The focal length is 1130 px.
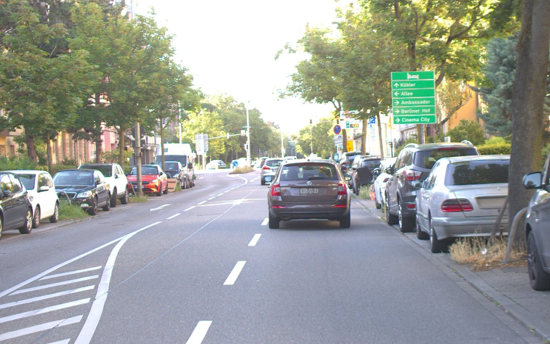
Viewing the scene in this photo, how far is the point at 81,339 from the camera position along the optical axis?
946 cm

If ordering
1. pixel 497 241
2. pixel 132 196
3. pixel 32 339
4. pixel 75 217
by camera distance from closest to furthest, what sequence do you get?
pixel 32 339 → pixel 497 241 → pixel 75 217 → pixel 132 196

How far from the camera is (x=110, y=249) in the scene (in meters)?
19.7

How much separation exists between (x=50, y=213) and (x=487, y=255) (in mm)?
16828

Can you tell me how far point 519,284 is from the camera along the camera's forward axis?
12843mm

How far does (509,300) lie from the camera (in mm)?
11619

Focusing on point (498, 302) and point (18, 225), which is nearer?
point (498, 302)

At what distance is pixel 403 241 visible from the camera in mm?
19751

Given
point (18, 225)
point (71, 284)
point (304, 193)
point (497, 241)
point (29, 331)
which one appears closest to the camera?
point (29, 331)

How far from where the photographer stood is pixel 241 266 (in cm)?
1564

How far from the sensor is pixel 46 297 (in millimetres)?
12926

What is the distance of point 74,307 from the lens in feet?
38.6

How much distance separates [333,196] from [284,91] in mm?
48947

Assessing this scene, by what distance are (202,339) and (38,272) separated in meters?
7.30

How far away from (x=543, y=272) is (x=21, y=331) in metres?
5.48

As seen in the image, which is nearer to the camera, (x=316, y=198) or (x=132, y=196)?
(x=316, y=198)

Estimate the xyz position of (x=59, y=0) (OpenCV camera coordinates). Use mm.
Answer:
(-11227, -8863, 59152)

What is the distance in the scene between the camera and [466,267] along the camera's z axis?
48.0ft

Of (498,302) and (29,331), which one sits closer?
(29,331)

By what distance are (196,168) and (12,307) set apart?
5354cm

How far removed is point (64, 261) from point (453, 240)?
6.09 m

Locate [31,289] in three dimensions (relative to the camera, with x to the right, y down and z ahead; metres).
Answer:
(-2.97, 1.43, 13.87)

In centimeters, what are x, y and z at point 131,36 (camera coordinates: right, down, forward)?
(-578, -542, 4558)
